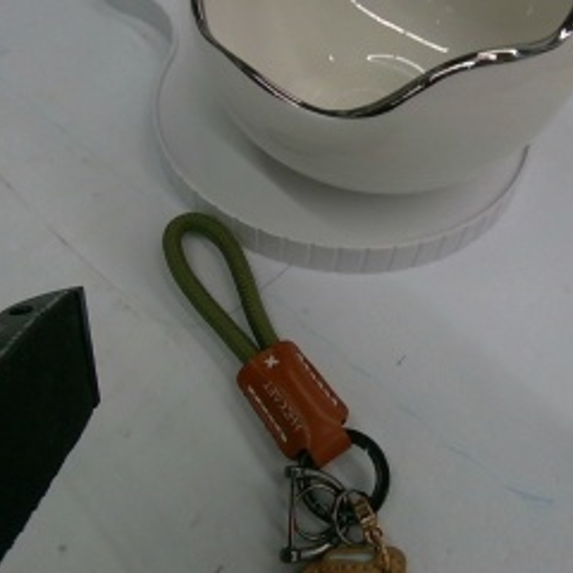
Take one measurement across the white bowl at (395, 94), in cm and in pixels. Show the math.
Physical size ≈ 10.8 cm
Opposite edges: (220, 96), (567, 96)
Size in pixels = 567 - 220 = 347 px
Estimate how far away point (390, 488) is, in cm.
15.9
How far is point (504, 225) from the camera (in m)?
0.216
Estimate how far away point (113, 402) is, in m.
0.169
